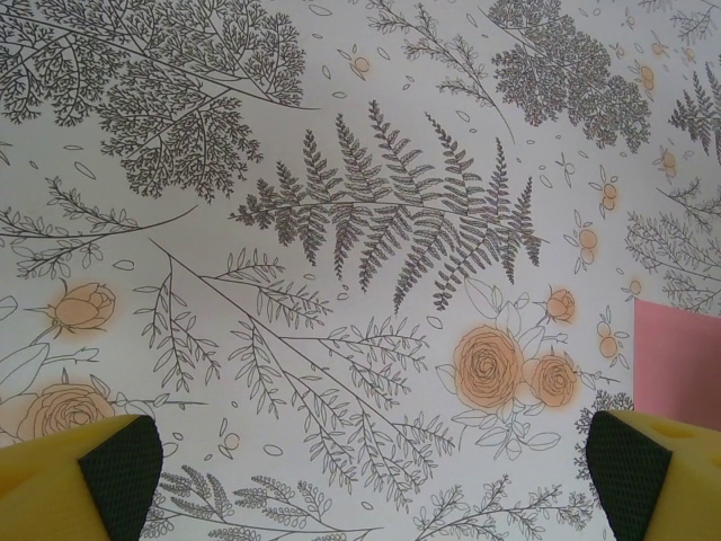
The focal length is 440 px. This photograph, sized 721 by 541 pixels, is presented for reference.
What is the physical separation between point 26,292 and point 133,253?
0.121ft

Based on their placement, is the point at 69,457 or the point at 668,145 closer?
the point at 69,457

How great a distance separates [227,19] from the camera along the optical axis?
194mm

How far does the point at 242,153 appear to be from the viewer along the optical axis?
0.616 ft

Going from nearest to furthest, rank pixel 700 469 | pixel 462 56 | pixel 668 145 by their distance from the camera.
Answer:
pixel 700 469
pixel 462 56
pixel 668 145

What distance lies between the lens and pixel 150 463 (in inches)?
3.55

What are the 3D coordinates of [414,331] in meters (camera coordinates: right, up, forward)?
(0.023, -0.028, 0.203)

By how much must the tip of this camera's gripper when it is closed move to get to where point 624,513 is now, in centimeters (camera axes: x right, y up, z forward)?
(4.7, -1.1, -1.3)

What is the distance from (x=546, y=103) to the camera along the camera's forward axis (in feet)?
0.829

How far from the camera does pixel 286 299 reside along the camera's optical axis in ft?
0.607

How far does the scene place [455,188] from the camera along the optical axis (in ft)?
0.729

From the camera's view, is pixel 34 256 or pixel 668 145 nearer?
pixel 34 256

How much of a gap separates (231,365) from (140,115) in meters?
0.107

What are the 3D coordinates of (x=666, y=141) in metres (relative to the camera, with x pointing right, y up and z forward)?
(0.198, 0.085, 0.285)

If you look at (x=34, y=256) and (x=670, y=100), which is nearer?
(x=34, y=256)

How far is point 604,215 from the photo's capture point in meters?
0.255

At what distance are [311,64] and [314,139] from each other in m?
0.037

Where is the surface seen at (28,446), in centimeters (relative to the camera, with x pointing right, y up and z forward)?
(-5.8, -3.0, 7.5)

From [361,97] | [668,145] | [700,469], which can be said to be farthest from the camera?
[668,145]

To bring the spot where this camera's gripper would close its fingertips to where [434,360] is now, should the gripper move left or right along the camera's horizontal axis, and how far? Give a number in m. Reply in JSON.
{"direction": "right", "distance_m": 0.031}

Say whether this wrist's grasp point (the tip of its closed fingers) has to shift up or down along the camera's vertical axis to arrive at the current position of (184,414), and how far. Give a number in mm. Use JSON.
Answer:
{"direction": "down", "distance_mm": 20}

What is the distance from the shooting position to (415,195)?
0.214 meters

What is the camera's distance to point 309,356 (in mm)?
185

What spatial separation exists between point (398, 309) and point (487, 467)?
86 millimetres

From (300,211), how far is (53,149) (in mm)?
96

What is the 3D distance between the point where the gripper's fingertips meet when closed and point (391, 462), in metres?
0.108

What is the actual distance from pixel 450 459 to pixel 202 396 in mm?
113
